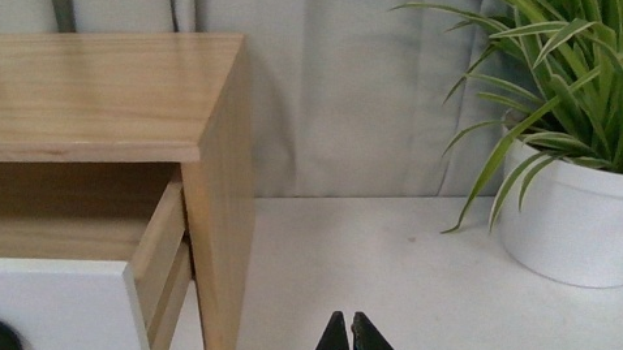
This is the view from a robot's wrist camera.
> How far ahead of the fingertips is the drawer at column 55, row 232, measured along the gripper's pointing direction (cm)? No need to be exact. Tell me briefly.
22 cm from the fingertips.
> Please estimate how far the white pot at column 588, row 227 lies ahead of the gripper tips along its pointing axis. Use cm. No need to be exact. Tell me briefly.
Still 32 cm.
> Should the jaws be shifted right to match up with the drawer at column 55, row 232?
no
> Sideways move to line up with the white pot at column 588, row 227, please. Use cm. No need to be exact. Tell me briefly.
26 cm right or so.
